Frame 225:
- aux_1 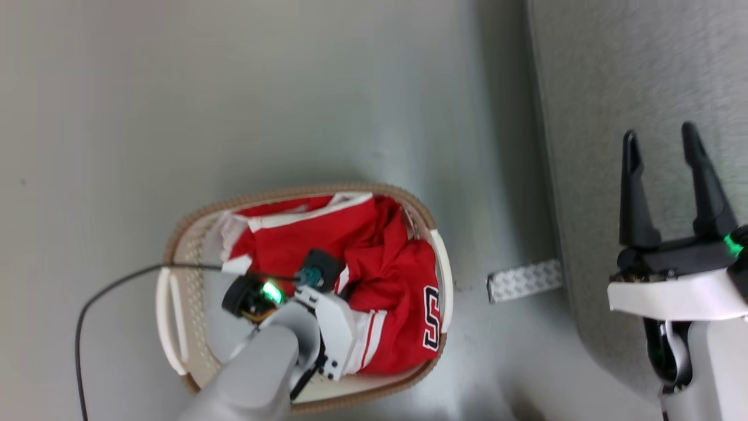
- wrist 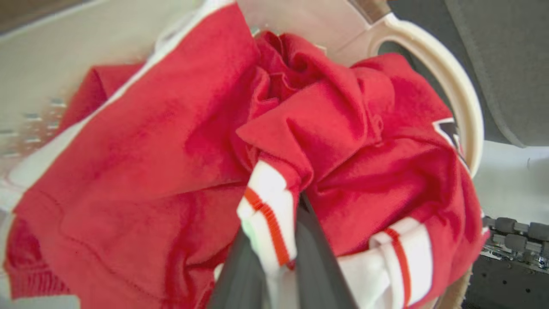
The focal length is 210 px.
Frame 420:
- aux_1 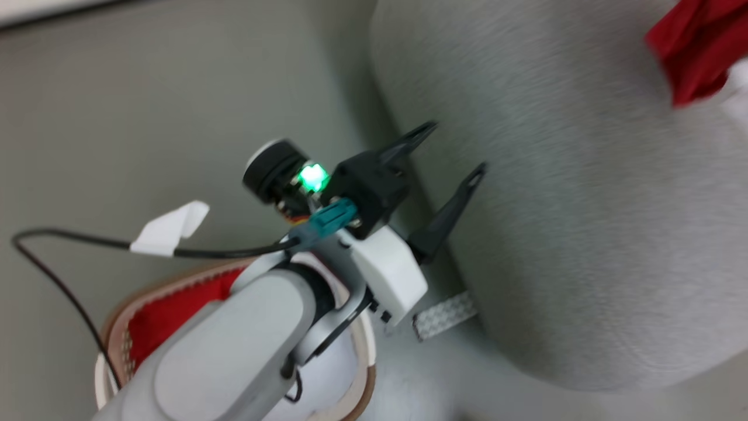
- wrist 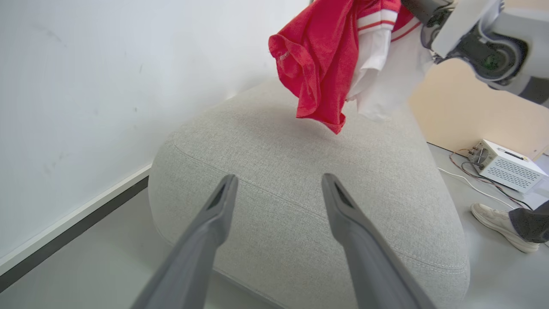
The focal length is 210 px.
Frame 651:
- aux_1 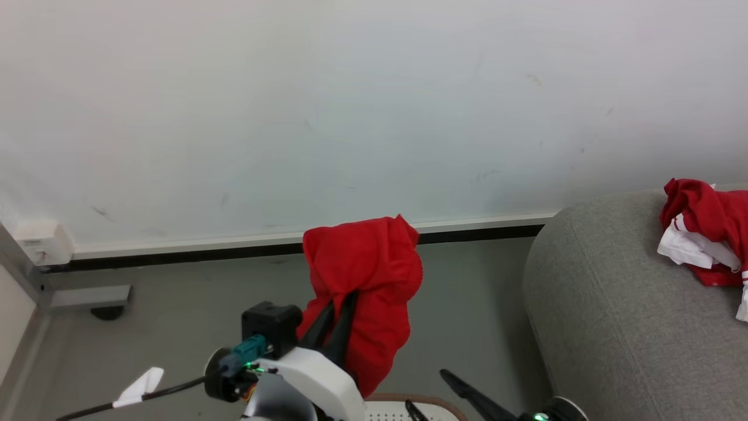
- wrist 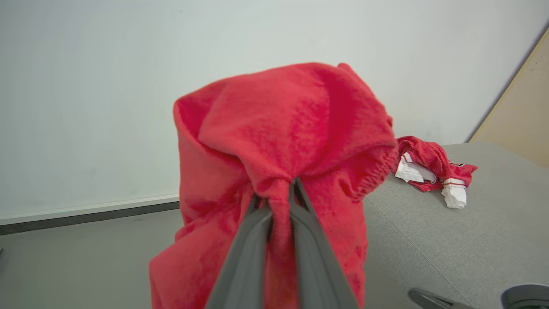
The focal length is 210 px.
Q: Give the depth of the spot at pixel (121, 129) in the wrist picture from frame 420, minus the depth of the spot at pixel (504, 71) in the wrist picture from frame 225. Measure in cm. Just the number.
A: 28.2
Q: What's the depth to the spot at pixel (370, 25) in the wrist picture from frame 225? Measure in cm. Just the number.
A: 10.9
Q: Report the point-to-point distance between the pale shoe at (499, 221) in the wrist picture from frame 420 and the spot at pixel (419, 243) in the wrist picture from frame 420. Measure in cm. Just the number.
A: 91.1
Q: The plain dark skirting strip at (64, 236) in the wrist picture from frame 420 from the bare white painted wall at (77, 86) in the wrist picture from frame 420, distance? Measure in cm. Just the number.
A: 32.0
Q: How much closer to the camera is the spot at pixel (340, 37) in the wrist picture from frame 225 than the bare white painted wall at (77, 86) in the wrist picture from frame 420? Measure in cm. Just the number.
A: 23.3
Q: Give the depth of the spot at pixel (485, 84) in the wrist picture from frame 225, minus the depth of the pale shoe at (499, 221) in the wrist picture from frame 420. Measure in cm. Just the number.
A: -57.8
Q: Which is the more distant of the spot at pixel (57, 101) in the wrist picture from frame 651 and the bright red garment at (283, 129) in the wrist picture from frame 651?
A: spot at pixel (57, 101) in the wrist picture from frame 651
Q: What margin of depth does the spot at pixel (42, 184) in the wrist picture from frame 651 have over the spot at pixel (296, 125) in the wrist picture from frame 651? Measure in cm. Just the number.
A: 42.8
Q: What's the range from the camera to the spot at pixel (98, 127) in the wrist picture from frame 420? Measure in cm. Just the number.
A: 42.2
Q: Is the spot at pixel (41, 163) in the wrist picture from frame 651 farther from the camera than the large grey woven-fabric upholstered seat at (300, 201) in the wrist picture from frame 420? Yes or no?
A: Yes
